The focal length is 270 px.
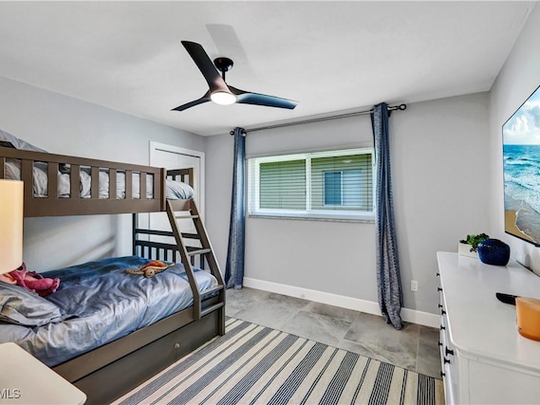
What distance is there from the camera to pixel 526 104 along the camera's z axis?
151 cm

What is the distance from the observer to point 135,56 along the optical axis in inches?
74.5

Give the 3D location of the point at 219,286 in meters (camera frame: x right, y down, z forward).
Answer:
(-0.47, 0.78, 2.48)

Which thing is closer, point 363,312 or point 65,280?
point 65,280

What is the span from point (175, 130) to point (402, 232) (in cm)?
316

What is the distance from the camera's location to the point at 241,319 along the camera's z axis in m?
2.86

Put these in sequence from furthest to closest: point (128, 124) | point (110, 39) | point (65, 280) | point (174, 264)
point (128, 124), point (174, 264), point (65, 280), point (110, 39)

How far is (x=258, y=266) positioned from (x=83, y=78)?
2902 millimetres

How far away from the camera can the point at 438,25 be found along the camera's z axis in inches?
64.1

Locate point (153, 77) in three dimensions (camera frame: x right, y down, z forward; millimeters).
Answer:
(-982, -1051, 2223)

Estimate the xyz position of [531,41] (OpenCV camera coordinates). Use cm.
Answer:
(142, -87, 153)

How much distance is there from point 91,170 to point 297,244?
2.46m

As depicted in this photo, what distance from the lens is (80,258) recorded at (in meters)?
2.73

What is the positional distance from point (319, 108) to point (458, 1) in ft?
5.51

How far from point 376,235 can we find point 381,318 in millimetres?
887

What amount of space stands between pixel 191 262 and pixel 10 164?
150 cm

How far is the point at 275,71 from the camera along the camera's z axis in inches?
84.9

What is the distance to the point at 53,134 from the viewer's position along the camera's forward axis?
2.50 metres

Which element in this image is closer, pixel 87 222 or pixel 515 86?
pixel 515 86

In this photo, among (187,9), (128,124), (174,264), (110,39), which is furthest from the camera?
(128,124)

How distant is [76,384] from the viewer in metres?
1.46

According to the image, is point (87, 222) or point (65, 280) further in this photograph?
point (87, 222)

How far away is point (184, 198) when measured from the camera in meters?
2.55
